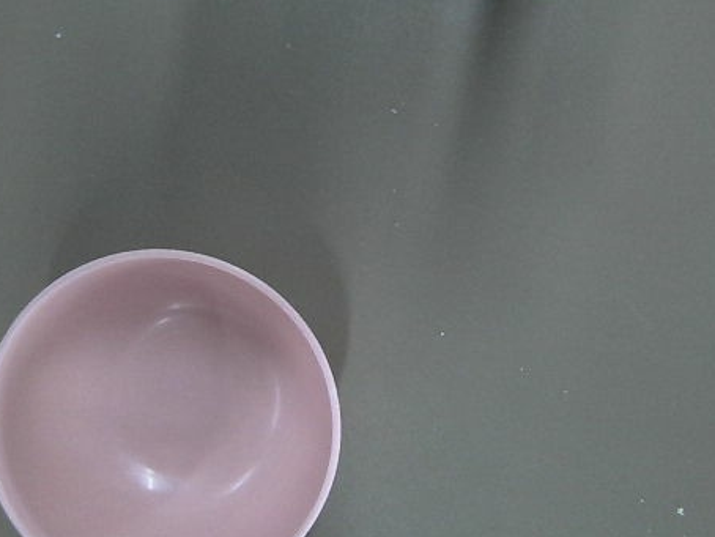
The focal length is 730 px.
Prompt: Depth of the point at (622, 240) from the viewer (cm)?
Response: 33 cm

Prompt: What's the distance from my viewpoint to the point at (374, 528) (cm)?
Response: 34 cm

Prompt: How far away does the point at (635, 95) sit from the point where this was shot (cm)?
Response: 32 cm

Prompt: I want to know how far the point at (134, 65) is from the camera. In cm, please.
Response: 32 cm

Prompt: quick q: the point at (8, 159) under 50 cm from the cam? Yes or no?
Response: Yes

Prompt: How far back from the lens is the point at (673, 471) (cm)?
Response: 33 cm

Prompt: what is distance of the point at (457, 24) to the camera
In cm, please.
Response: 32 cm

